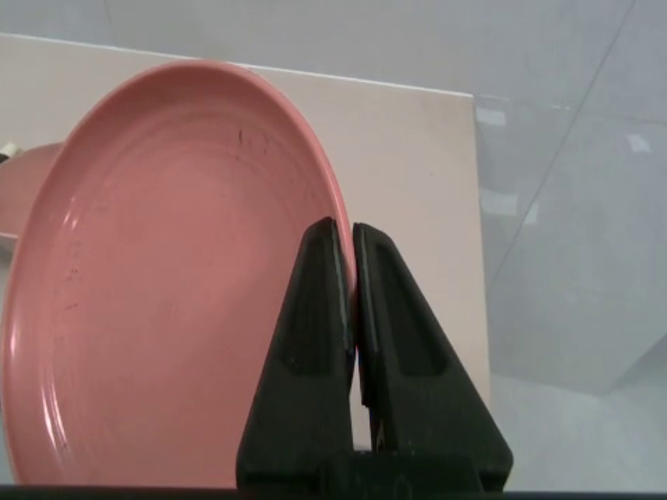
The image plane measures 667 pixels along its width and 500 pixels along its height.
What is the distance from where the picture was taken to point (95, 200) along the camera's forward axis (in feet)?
0.596

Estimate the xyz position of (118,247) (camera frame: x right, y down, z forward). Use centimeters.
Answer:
(-8.6, -0.1, 17.9)

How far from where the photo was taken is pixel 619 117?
2.296ft

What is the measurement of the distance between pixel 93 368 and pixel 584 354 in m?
1.198

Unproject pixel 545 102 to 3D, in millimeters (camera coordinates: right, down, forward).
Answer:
(321, -226, 706)

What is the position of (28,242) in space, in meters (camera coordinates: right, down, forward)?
(-0.127, -0.003, 0.183)

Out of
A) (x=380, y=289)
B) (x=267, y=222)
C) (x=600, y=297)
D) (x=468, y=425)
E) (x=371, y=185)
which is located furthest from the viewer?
(x=600, y=297)

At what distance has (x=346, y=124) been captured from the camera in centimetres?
68.3

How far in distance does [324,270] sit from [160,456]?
0.333ft

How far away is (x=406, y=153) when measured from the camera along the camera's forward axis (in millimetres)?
653

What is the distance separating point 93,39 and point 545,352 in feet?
3.902

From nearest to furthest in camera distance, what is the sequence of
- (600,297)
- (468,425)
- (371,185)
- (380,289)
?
(468,425) < (380,289) < (371,185) < (600,297)

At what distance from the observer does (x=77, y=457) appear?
0.167 metres

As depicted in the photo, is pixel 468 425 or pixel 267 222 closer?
pixel 468 425

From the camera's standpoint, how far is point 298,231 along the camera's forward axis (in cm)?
13.9

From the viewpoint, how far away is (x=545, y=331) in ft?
3.580

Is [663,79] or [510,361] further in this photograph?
[510,361]

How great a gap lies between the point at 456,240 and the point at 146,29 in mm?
615

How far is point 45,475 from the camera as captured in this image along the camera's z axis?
16.4cm

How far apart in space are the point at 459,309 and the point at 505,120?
402mm

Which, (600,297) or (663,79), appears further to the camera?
(600,297)

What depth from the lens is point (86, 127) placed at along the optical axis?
168 millimetres

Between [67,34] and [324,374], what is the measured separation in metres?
0.933
